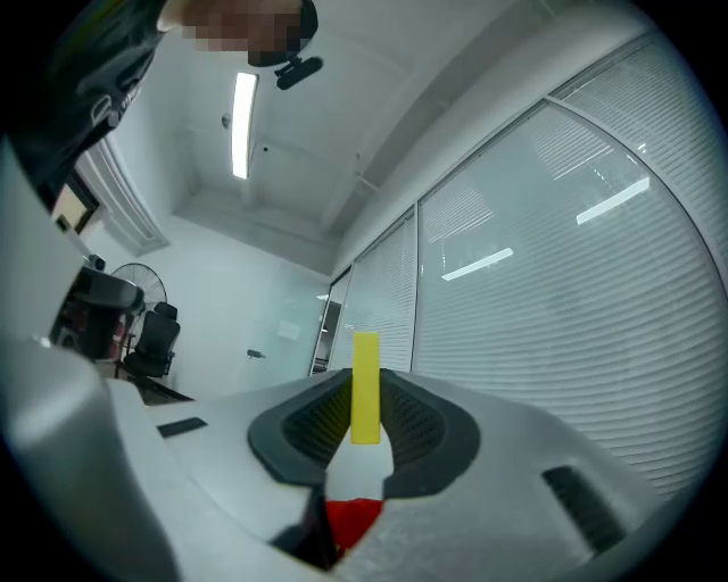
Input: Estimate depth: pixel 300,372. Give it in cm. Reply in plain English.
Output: The depth of pixel 300,372 is 205.3 cm.
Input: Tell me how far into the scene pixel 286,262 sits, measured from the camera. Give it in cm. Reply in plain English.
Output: Looking through the camera, pixel 286,262 is about 240.4 cm away.
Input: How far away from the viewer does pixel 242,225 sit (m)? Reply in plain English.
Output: Measured from the camera, pixel 242,225 is 2.277 m away.
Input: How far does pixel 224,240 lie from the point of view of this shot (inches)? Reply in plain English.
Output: The distance from the camera to pixel 224,240 is 79.8 in.
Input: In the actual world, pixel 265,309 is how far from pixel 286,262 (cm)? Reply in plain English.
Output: The straight-line distance between pixel 265,309 and pixel 286,262 is 76.9 cm.
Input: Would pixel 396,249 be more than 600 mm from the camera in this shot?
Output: Yes
